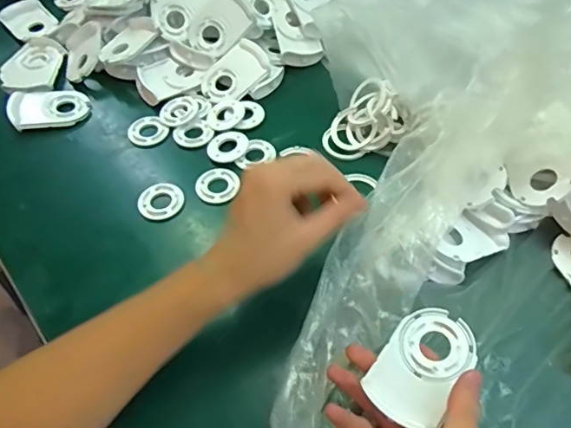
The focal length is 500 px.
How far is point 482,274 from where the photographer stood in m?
0.440

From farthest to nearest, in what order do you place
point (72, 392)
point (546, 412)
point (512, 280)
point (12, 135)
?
point (12, 135)
point (512, 280)
point (546, 412)
point (72, 392)

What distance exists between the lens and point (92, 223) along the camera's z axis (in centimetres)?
48.6

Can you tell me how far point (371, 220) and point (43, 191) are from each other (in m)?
0.339

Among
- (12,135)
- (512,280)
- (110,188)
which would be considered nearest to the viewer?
(512,280)

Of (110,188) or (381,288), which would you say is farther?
(110,188)

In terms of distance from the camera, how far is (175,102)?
587 mm

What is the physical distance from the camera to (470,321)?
16.10 inches

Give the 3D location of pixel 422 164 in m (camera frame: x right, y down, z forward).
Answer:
(0.116, -0.043, 0.422)

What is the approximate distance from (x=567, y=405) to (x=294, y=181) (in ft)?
0.886

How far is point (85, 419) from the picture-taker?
0.343 meters

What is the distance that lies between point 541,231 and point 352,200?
215 millimetres

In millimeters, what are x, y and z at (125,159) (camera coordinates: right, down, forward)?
(-173, -59, 546)

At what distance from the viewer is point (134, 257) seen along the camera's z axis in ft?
1.545

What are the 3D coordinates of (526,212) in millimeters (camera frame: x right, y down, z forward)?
(221, -1, 453)

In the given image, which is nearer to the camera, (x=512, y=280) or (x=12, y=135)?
(x=512, y=280)

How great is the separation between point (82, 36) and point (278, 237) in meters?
0.471

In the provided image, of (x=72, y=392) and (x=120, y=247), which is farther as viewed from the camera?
(x=120, y=247)

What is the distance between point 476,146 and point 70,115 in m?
0.447

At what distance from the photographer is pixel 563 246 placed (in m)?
0.454

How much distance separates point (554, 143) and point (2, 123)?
58.5 centimetres

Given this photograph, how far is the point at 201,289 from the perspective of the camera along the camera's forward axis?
1.159ft

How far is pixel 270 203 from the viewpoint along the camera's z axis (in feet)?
1.118
